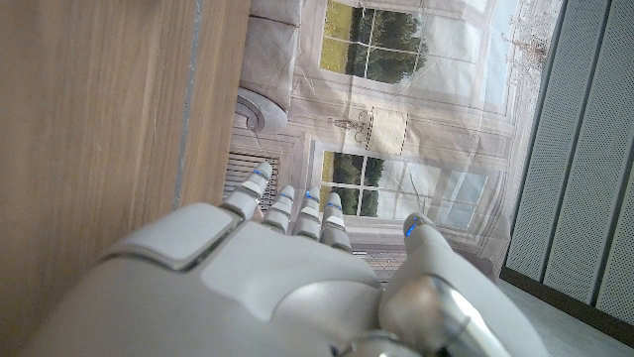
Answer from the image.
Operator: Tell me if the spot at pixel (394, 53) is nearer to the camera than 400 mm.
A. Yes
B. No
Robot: B. No
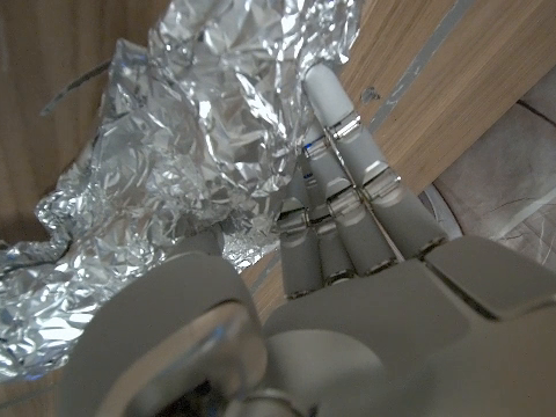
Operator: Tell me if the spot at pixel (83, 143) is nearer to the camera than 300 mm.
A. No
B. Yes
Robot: B. Yes
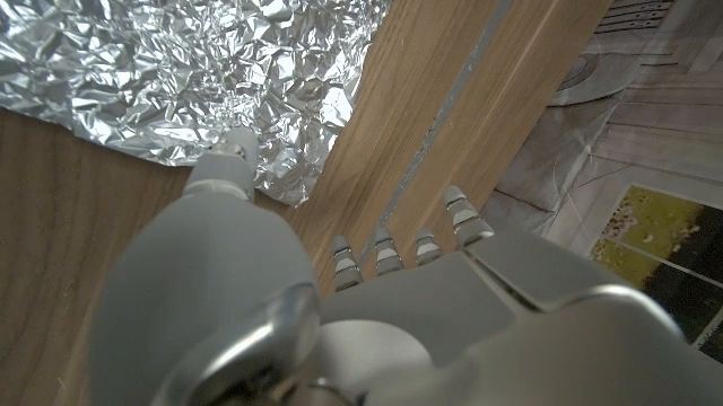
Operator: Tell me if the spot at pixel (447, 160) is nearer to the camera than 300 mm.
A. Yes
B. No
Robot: B. No
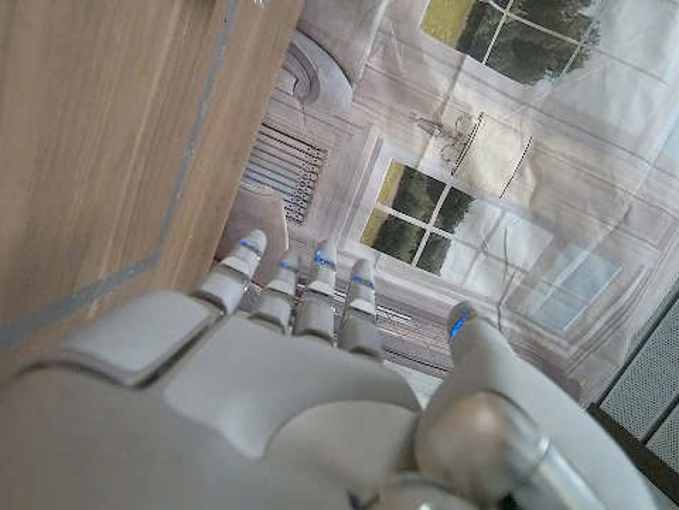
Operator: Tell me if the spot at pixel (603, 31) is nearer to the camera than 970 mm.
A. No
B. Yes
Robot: B. Yes
